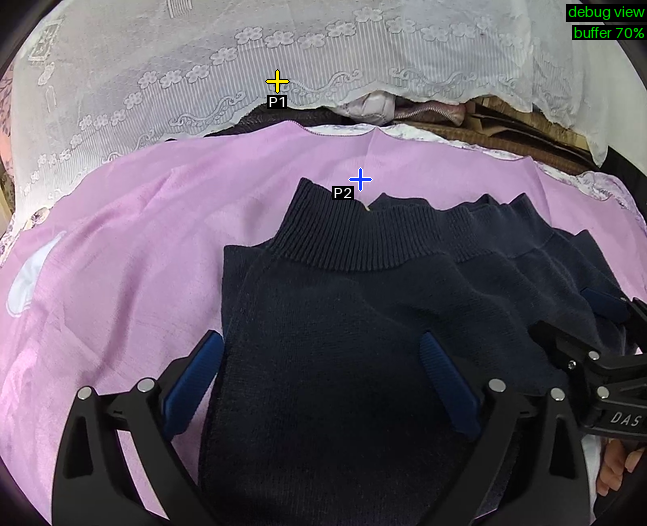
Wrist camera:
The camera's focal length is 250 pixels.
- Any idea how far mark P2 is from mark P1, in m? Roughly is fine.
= 0.31
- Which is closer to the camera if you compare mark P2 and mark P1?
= mark P2
